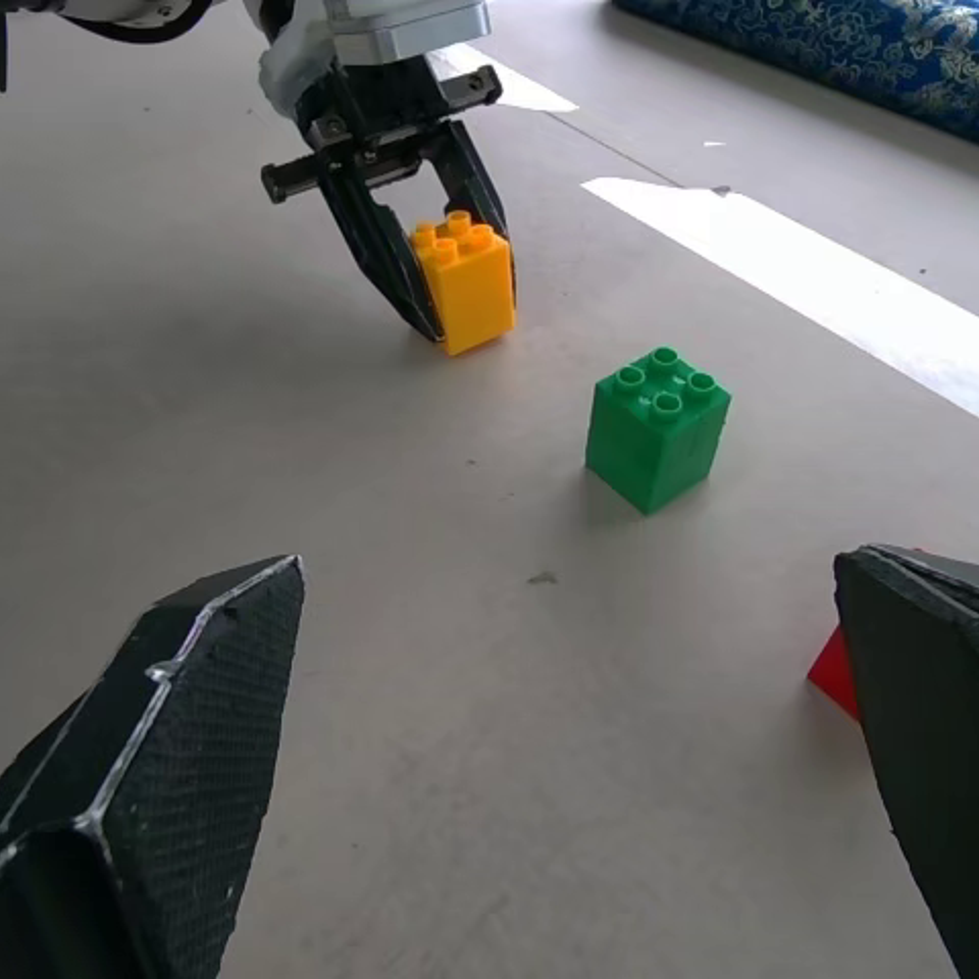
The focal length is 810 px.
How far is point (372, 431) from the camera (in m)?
0.28
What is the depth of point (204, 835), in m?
0.07
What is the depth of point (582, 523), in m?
0.26
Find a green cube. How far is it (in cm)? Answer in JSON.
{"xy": [657, 413], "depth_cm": 23.8}
